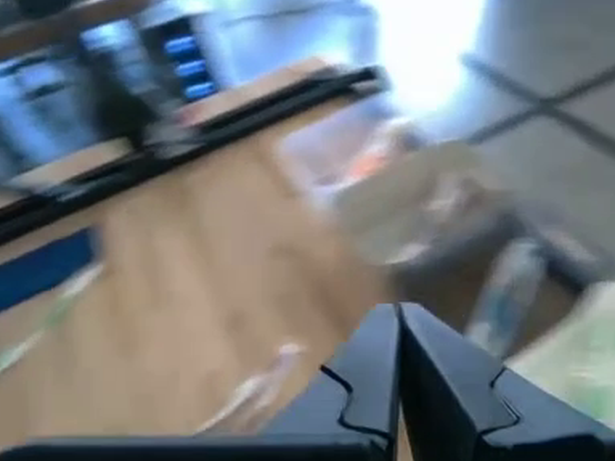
The camera's distance to the surface at (477,93) comes out to 2.353m.
Between the surface at (564,69) and the surface at (561,283), the more distant from the lens is the surface at (564,69).
Looking through the camera, the surface at (411,122) is about 0.743m away.
Between the surface at (344,118) and the surface at (612,110), the one that lies farther from the camera is the surface at (612,110).
Measured from the camera, the surface at (429,261) is 0.543m away.
